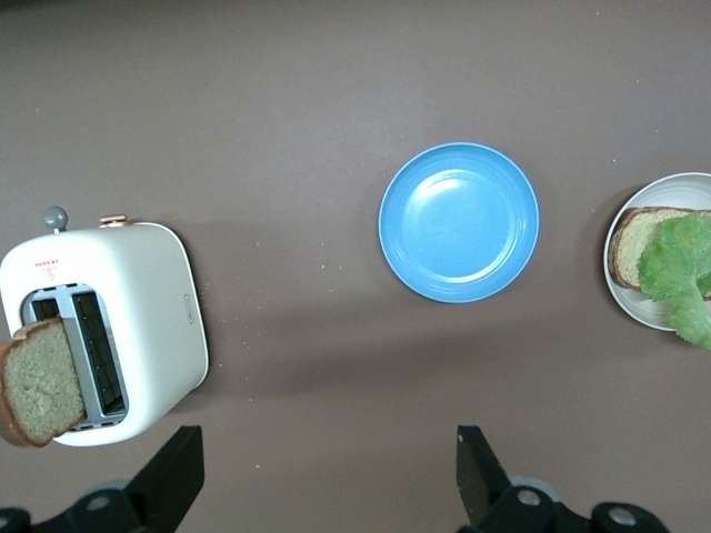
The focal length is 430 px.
the blue plate_width	0.197m.
camera proximity the blue plate vs the toaster	The toaster.
the blue plate at (458, 221) to the toaster at (117, 282) dist	0.392m.
